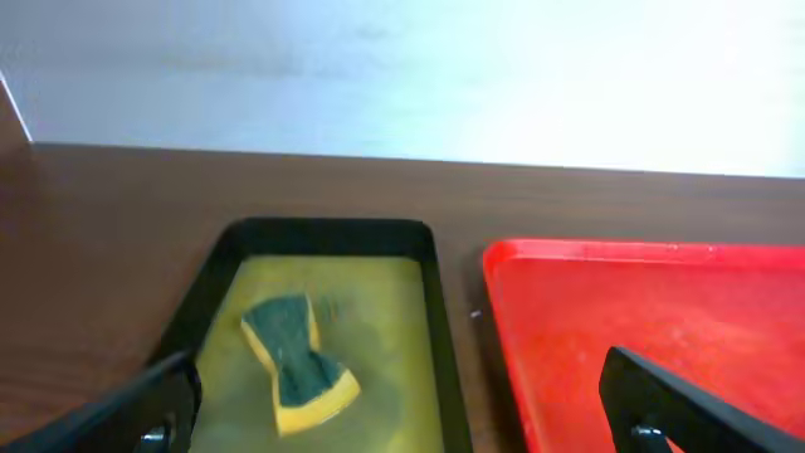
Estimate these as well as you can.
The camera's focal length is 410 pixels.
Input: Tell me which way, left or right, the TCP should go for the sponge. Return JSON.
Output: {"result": "left"}
